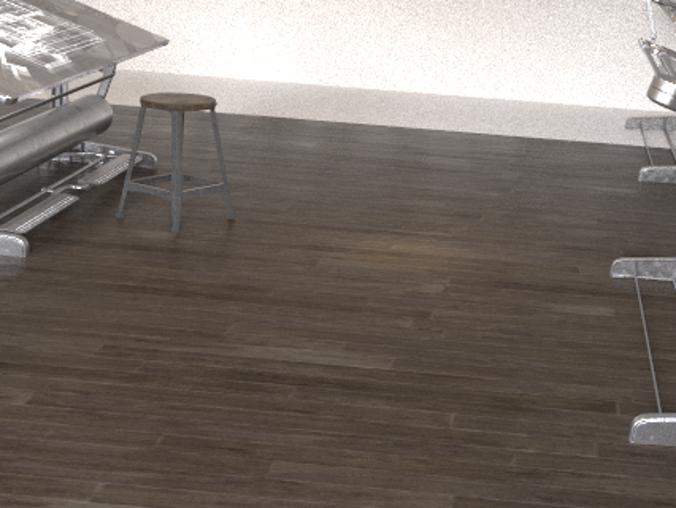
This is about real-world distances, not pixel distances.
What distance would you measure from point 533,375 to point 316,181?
2.80 metres

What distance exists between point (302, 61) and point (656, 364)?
20.0ft

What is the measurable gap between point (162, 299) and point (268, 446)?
1350mm

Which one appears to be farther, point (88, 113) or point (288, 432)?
point (88, 113)

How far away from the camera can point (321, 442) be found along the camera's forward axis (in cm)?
379

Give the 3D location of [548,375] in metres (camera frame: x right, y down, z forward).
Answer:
(0.66, 0.38, 4.36)

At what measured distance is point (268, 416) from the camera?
13.0 ft

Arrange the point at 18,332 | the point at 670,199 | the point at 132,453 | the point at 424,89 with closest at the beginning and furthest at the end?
1. the point at 132,453
2. the point at 18,332
3. the point at 670,199
4. the point at 424,89

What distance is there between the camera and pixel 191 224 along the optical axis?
602cm

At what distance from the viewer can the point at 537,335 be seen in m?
4.74

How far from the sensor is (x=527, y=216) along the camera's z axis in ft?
21.2

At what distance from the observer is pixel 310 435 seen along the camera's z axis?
3.83 m

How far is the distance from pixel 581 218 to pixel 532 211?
0.77 ft

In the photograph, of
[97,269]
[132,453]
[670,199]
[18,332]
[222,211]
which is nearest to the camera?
[132,453]

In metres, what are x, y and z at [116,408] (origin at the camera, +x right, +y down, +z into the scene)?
(-0.60, 0.42, 3.97)

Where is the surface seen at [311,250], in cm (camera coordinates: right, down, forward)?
(-10, -2, 571)

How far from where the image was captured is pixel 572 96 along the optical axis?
9937 mm

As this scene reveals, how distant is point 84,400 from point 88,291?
3.50 ft

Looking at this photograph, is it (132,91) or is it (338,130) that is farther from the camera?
(132,91)

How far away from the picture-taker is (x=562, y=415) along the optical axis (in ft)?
13.3

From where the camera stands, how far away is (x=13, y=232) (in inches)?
216

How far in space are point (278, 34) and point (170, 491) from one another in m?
7.03
